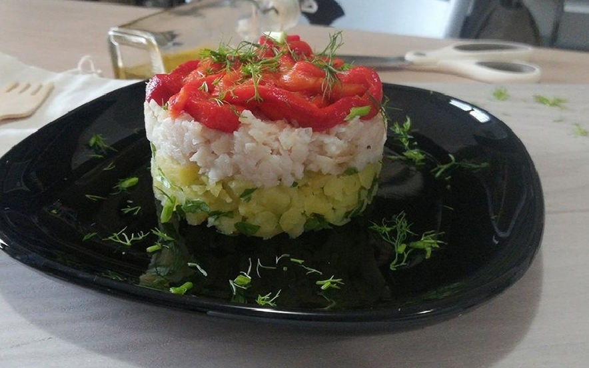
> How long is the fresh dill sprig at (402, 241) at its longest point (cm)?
It's about 3.0 cm long.
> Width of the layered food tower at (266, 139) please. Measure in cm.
About 9.6 cm, judging by the image.
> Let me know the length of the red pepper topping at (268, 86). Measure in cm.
Probably 9.6 cm.
